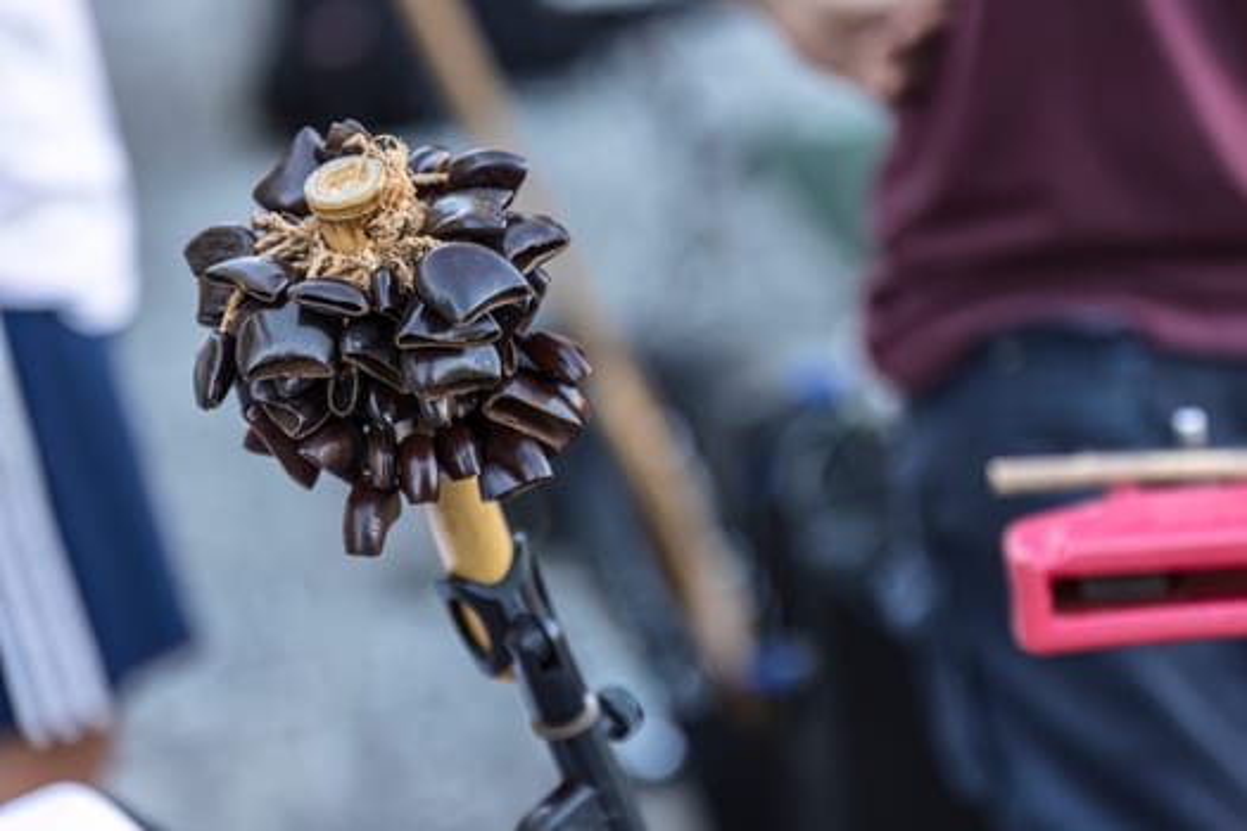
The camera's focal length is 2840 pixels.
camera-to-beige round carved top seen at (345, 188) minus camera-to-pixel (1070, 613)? -26.4 cm
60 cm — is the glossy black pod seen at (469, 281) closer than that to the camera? no
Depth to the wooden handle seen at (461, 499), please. 91.2 cm
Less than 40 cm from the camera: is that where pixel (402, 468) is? no
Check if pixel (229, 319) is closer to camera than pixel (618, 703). yes
